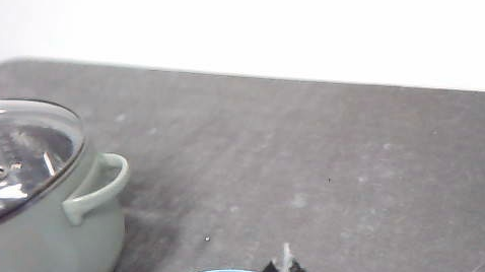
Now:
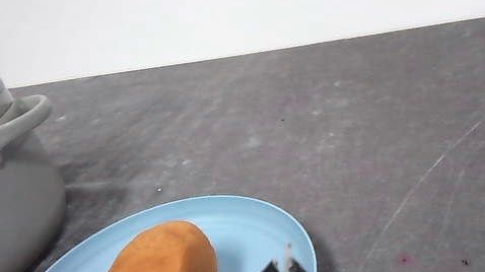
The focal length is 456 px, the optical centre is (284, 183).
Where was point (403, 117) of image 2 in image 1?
[444, 209]
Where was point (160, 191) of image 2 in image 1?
[208, 240]
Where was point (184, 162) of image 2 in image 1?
[232, 209]
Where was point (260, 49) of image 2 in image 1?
[316, 77]
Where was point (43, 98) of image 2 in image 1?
[124, 164]
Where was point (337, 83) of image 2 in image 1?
[386, 146]
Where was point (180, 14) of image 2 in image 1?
[246, 30]
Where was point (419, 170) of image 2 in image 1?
out of view
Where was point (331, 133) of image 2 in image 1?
[373, 210]
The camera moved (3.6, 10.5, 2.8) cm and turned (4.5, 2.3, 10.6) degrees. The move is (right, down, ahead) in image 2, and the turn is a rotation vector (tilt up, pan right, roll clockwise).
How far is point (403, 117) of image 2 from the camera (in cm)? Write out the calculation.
Match in image 1: (444, 209)
Lens distortion: small
With the camera's turn undone = (444, 209) rotated by (-4.5, -2.3, -10.6) degrees = (430, 216)
Disparity in y = 216 − 117 = 99 px
Pixels from centre = 216 − 183 = 33 px
Depth = (focal length × move down − pixels from centre × move ahead) / disparity = (456 × 10.5 − 33 × 2.8) / 99 = (4788 − 92.4) / 99 = 4695.6 / 99 = 47.4 cm
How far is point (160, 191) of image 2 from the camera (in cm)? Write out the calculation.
Match in image 1: (208, 240)
Lens distortion: small
With the camera's turn undone = (208, 240) rotated by (-4.5, -2.3, -10.6) degrees = (203, 292)
Disparity in y = 292 − 191 = 101 px
Pixels from centre = 292 − 183 = 109 px
Depth = (focal length × move down − pixels from centre × move ahead) / disparity = (456 × 10.5 − 109 × 2.8) / 101 = (4788 − 305.2) / 101 = 4482.8 / 101 = 44.4 cm
